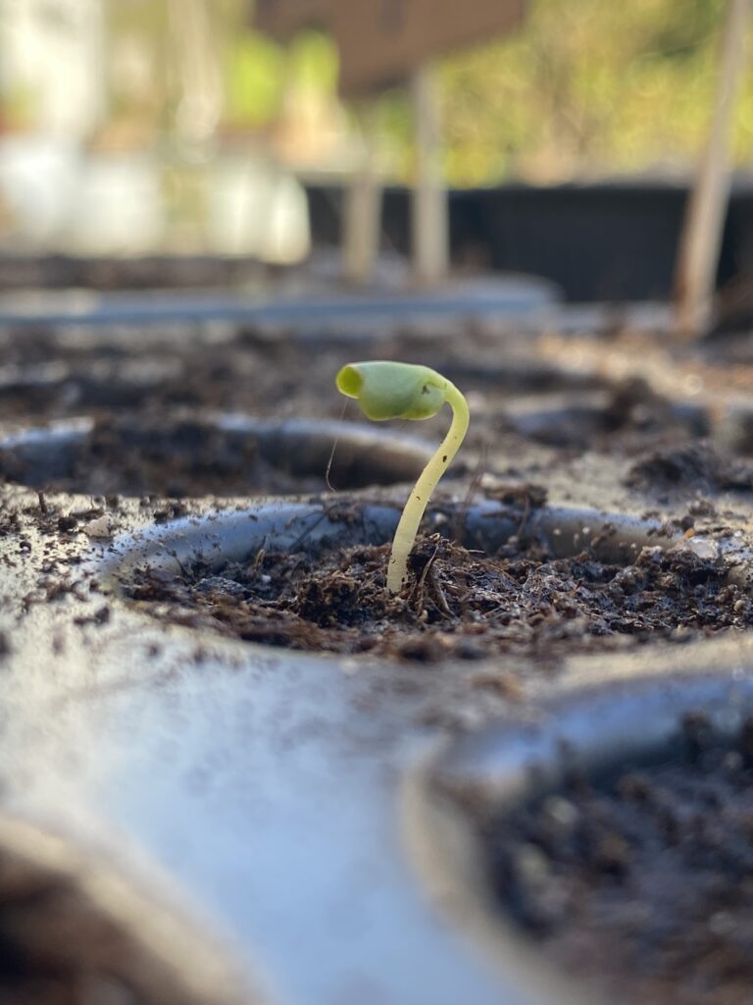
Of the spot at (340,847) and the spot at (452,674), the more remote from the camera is the spot at (452,674).
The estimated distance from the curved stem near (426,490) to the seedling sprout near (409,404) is 0.01 meters.
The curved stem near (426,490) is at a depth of 0.17 meters.
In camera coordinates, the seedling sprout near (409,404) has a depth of 0.16 meters.
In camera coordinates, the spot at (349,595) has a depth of 0.17 meters.
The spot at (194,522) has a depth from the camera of 0.19 meters.
